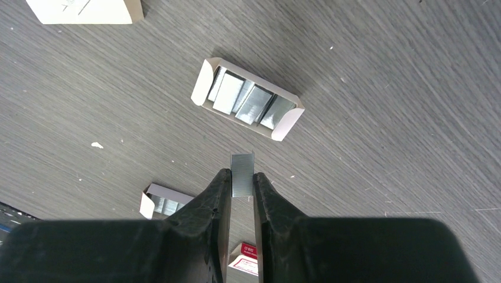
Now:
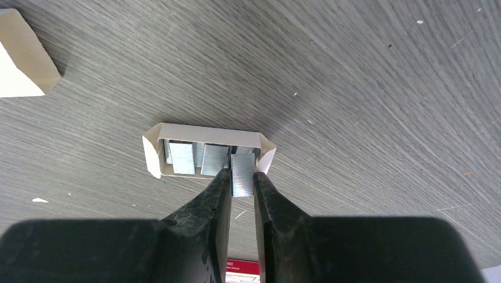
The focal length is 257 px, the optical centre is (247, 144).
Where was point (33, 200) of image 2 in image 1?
[92, 144]
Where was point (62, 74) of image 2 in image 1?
[145, 15]
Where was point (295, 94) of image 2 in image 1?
[331, 48]
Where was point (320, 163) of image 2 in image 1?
[350, 130]
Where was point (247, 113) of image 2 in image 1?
[286, 65]
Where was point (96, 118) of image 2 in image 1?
[160, 60]
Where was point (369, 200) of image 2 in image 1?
[398, 185]
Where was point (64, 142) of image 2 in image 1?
[130, 83]
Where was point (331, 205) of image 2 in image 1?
[358, 186]
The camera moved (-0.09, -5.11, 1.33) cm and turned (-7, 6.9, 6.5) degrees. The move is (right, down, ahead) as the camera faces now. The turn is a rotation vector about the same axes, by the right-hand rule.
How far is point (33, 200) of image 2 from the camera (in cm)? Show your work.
Match in image 1: (92, 144)
Lens distortion: small
With the camera's turn undone = (92, 144) rotated by (7, -6.9, -6.5) degrees = (45, 132)
Shift in y = 132 − 200 = -68 px
Pixels from centre = 132 − 144 = -12 px
Depth = (focal length × move down − pixels from centre × move ahead) / shift = (257 × (-5.11) − (-12) × 1.33) / (-68) = (-1313.27 − (-15.96)) / (-68) = -1297.31 / (-68) = 19.1 cm
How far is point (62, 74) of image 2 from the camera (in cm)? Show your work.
Match in image 1: (145, 15)
Lens distortion: small
With the camera's turn undone = (145, 15) rotated by (7, -6.9, -6.5) degrees = (80, -21)
Shift in y = -21 − 74 = -95 px
Pixels from centre = -21 − 144 = -165 px
Depth = (focal length × move down − pixels from centre × move ahead) / shift = (257 × (-5.11) − (-165) × 1.33) / (-95) = (-1313.27 − (-219.45)) / (-95) = -1093.82 / (-95) = 11.5 cm
